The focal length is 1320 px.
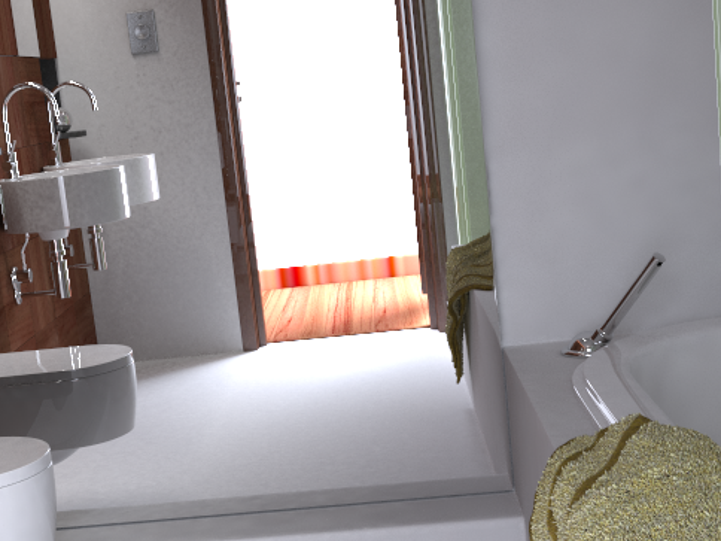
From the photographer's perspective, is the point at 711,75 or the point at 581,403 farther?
the point at 711,75

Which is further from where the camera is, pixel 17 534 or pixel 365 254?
pixel 365 254

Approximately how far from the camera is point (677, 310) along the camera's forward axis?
2.89 metres

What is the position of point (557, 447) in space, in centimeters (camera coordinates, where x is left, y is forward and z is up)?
(-31, 209, -28)

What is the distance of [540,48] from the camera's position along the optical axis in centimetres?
281

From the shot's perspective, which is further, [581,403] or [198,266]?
[198,266]

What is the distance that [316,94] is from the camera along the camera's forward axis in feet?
9.21

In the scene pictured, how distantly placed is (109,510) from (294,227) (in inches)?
30.3

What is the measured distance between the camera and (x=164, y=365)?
9.49ft

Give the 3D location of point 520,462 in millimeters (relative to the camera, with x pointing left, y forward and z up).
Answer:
(-327, 2739, -395)

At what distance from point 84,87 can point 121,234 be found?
0.32m

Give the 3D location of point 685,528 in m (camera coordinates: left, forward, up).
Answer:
(-0.38, 1.58, -0.30)

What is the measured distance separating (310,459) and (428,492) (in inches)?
10.6

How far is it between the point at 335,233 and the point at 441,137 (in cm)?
30

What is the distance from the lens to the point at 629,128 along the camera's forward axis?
2.84 m

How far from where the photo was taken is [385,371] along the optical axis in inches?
114

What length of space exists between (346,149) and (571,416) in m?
0.83

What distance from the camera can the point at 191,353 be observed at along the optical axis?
2886mm

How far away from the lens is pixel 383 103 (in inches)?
111

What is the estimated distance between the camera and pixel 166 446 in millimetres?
2919

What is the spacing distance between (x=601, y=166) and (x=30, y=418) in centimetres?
136
